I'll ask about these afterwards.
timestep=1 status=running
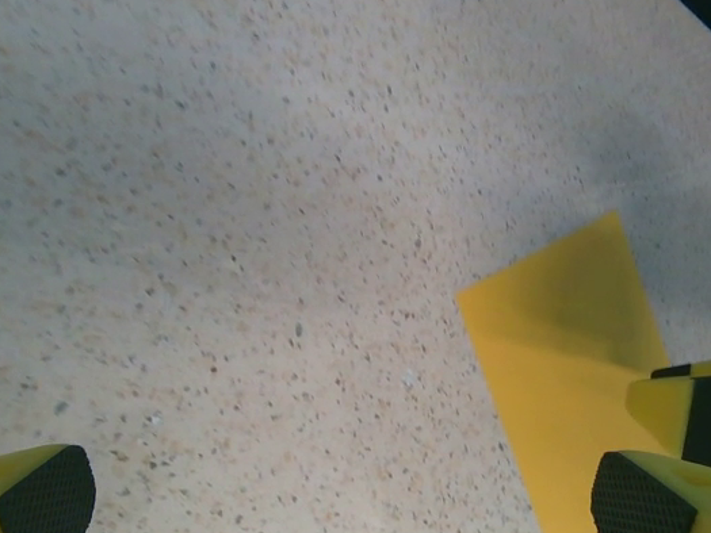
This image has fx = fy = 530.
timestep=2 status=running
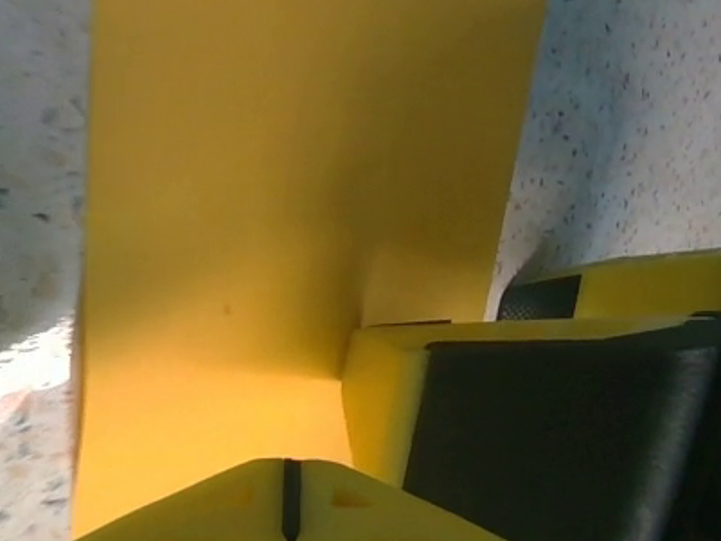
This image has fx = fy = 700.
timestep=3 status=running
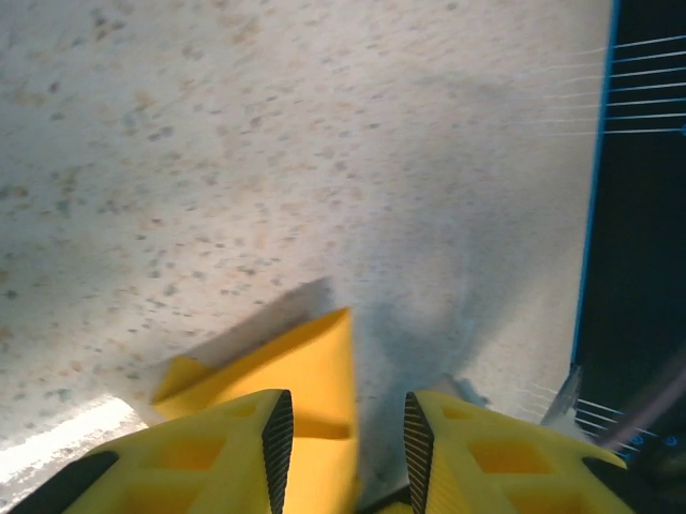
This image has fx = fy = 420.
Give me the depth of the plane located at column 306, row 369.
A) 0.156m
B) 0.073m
A

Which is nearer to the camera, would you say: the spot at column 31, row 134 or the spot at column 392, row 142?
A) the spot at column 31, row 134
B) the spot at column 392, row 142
A

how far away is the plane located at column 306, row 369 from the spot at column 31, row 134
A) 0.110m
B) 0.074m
A

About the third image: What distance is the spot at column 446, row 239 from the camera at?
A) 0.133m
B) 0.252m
B

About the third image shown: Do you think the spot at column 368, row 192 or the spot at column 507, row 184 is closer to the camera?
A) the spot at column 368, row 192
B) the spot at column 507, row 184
A

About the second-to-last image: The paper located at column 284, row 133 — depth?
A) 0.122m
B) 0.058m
A

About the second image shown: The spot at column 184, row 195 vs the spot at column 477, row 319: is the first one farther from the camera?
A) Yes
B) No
B

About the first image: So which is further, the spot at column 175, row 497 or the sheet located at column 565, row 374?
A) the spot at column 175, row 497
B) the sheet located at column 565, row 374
B

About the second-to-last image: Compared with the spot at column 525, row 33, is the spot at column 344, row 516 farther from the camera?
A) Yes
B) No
B

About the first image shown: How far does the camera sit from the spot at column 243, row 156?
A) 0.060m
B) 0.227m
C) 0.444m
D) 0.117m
B

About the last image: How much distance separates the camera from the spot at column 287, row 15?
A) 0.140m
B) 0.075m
A

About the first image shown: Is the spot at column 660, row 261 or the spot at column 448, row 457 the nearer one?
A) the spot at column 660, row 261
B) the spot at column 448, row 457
B

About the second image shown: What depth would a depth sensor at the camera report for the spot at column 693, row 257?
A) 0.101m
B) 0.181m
B

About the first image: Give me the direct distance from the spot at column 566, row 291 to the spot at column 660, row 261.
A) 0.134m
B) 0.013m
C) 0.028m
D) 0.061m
A

